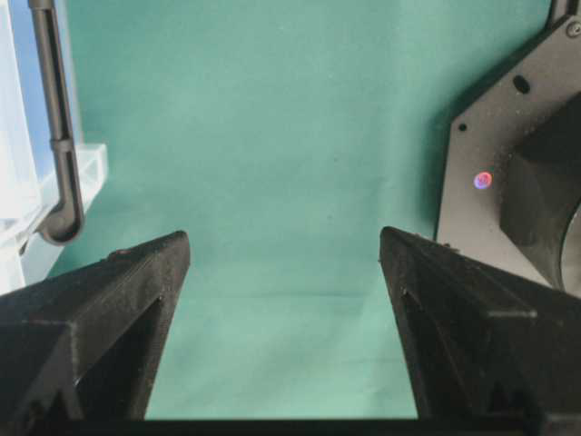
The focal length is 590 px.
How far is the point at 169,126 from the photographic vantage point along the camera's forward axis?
0.360m

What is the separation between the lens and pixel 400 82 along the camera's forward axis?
13.96 inches

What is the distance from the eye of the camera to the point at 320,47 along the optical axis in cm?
34.5

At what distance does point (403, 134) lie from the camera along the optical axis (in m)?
0.368

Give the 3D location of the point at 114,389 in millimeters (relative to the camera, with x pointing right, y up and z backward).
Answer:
(-35, -33, -120)

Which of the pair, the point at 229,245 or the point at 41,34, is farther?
the point at 229,245

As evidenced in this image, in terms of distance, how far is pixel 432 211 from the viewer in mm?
391

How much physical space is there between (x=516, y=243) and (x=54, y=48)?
28.6 cm

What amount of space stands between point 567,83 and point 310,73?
14.4 centimetres

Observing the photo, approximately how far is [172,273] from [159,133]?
0.751 ft

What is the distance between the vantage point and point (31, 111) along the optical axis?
23.7 cm

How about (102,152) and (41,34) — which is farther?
(102,152)

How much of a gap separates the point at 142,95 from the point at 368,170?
146 millimetres

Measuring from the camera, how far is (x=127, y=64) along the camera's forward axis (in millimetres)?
344

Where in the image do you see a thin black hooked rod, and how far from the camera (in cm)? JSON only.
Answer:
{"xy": [57, 119], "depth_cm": 25.6}

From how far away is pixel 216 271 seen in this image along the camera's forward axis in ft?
1.329

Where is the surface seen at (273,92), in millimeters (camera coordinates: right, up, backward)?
(-8, 80, -354)

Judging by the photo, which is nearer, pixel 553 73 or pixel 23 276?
pixel 23 276
